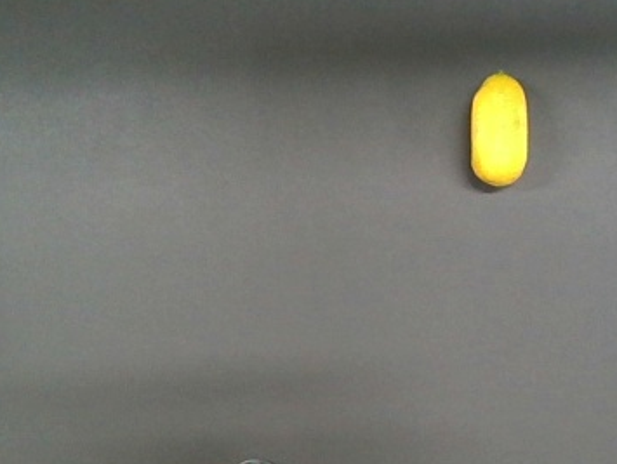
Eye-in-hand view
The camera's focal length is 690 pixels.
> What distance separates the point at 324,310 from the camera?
586 millimeters
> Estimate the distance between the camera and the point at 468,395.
573 millimeters
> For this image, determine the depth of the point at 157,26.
592 millimeters
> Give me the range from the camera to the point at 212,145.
591 millimeters
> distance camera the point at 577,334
555 millimeters
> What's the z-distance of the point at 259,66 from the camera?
581 millimeters
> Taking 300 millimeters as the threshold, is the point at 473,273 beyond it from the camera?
Yes
